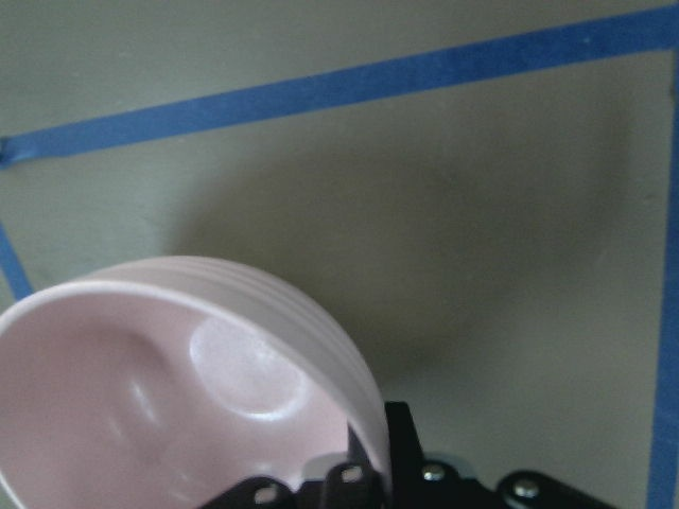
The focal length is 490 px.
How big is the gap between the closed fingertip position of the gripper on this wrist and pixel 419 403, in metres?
0.03

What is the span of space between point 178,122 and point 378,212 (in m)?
0.07

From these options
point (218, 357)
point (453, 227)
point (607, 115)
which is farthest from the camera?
point (218, 357)

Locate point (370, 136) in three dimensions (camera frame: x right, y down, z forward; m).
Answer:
(0.009, -0.035, 0.144)

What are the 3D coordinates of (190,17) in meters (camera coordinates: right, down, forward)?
(-0.042, -0.067, 0.138)

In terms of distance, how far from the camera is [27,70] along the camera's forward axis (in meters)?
0.15

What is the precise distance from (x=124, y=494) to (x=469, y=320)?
12.9 cm

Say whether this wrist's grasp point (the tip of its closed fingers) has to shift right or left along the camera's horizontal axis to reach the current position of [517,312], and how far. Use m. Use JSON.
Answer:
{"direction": "right", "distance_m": 0.045}

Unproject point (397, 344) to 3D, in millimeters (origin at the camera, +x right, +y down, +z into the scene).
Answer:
(20, 31, 173)

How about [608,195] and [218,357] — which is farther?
[218,357]

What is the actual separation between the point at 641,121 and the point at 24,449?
0.20m

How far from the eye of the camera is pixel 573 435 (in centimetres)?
17.8

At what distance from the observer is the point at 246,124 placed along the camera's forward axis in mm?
149

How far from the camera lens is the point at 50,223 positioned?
0.577 ft

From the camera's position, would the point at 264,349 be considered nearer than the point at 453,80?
No

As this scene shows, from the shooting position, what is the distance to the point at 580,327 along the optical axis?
0.523 feet

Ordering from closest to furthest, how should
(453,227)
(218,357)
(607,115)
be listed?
(607,115) < (453,227) < (218,357)

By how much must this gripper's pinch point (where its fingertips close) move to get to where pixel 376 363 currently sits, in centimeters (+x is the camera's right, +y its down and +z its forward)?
(0.0, -1.9, 1.7)

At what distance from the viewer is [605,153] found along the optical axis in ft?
0.45

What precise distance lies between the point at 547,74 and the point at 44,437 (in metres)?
0.18

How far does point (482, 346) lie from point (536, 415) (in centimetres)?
3.6

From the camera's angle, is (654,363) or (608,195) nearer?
(608,195)

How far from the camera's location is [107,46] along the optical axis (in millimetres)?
145

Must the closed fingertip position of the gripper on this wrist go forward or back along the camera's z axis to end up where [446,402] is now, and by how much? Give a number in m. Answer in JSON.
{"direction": "forward", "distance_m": 0.020}

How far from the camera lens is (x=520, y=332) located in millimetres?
163

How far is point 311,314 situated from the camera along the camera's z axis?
0.441 ft

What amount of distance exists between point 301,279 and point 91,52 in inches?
3.72
